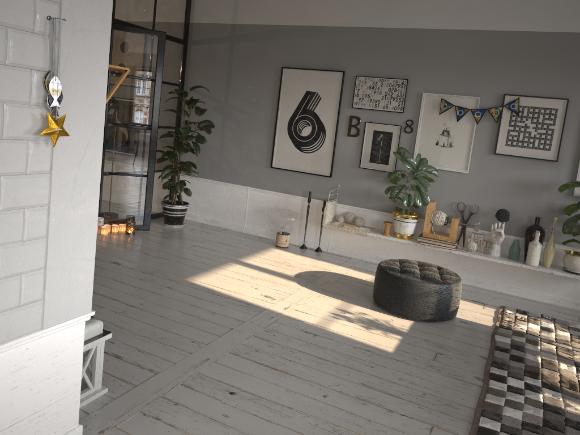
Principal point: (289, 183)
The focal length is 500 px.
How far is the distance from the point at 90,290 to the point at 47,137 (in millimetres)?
678

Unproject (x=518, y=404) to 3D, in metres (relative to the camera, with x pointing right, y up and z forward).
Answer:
(1.31, -1.27, 2.88)

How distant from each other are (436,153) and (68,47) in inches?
168

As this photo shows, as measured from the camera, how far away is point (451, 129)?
527cm

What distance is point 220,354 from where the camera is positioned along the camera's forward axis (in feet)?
10.2

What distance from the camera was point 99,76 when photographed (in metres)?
1.95

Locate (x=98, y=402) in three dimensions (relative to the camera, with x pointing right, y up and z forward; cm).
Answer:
(-94, -108, 247)

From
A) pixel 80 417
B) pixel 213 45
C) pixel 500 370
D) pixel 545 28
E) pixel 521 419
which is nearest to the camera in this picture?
pixel 80 417

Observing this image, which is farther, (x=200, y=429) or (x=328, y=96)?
(x=328, y=96)

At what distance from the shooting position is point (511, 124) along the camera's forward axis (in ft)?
16.5

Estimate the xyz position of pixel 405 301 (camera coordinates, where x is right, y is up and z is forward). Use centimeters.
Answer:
(93, -95, 404)

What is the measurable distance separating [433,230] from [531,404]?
2.65m

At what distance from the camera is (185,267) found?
15.6ft

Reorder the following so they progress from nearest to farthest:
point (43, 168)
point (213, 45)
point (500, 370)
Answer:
point (43, 168), point (500, 370), point (213, 45)

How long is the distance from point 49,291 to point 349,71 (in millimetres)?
4490

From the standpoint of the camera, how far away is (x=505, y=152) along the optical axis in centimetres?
505

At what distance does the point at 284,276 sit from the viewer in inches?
190

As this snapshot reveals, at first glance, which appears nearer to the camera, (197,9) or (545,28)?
(545,28)

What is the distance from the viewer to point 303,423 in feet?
8.23

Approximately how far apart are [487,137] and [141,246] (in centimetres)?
377

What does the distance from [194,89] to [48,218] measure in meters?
5.06

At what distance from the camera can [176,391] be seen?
105 inches

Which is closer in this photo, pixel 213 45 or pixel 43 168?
pixel 43 168
